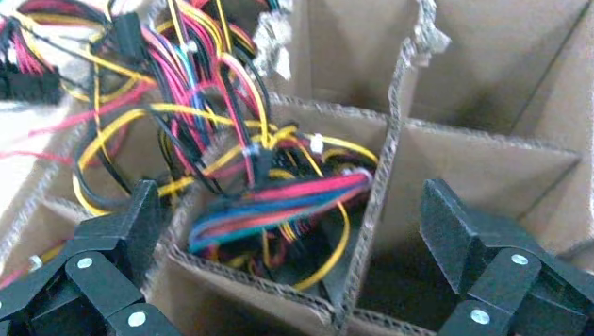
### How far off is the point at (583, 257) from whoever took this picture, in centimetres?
17.1

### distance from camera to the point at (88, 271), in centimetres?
9.7

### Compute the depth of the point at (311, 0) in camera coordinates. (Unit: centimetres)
28.5

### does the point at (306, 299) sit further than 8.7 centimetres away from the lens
yes

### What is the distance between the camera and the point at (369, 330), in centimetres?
16.2

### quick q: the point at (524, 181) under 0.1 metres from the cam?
no

